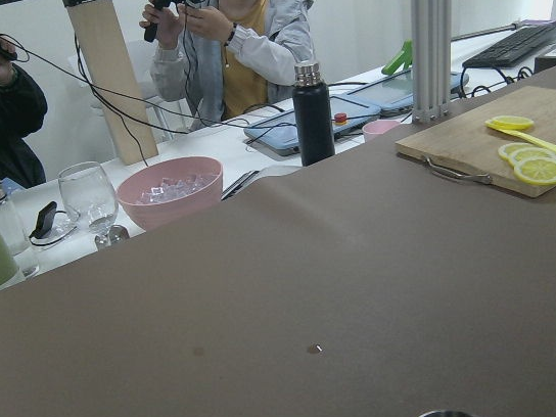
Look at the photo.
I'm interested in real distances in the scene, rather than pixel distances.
Operator: Distance between the spot at (45,225) and the spot at (255,138) please
Robot: 52.1 centimetres
Operator: Distance between the spot at (514,325) and the spot at (180,281) please
Robot: 34.8 centimetres
Operator: Distance between the spot at (2,107) and the spot at (168,378) please
Robot: 115.0 centimetres
Operator: What's the z-distance of the spot at (180,281) from the camera?
Robot: 55.5 centimetres
Operator: Is the spot at (255,138) less than 180 centimetres away from where the picture was taken?
Robot: Yes
Operator: Of the spot at (492,359) and the spot at (2,107), which is a longer way from the camera?
Robot: The spot at (2,107)
